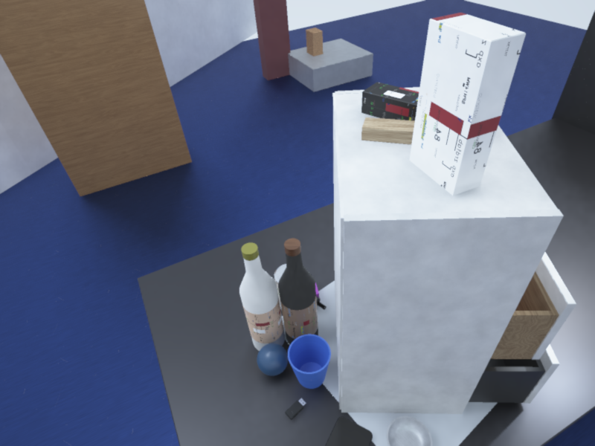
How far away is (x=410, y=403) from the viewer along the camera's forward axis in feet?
2.41

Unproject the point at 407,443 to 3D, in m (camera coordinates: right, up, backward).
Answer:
(0.204, -0.409, -0.722)

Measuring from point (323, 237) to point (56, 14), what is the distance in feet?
6.15

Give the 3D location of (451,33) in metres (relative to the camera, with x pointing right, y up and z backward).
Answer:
(0.150, 0.186, -0.380)

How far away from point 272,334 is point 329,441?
23.1 centimetres

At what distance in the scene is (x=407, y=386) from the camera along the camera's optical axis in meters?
0.69

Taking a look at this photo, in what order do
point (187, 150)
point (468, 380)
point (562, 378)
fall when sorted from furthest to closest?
point (187, 150) > point (562, 378) > point (468, 380)

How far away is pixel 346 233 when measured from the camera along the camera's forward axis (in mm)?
447

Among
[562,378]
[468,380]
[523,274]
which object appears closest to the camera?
[523,274]

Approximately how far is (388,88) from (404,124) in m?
0.09

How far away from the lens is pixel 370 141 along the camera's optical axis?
558 mm

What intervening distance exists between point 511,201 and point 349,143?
0.733 feet

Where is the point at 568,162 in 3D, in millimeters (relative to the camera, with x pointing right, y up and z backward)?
(936, 209, -1344)

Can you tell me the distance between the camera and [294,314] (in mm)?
794

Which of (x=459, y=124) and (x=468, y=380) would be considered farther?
(x=468, y=380)

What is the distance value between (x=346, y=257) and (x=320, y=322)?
0.50m

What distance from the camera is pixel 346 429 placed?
744mm

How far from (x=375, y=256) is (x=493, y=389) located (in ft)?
1.50

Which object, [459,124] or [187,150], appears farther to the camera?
[187,150]

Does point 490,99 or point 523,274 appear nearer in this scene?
point 490,99

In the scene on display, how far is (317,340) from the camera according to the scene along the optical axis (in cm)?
80.8

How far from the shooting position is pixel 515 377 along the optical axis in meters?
0.69

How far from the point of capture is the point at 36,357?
168.6cm
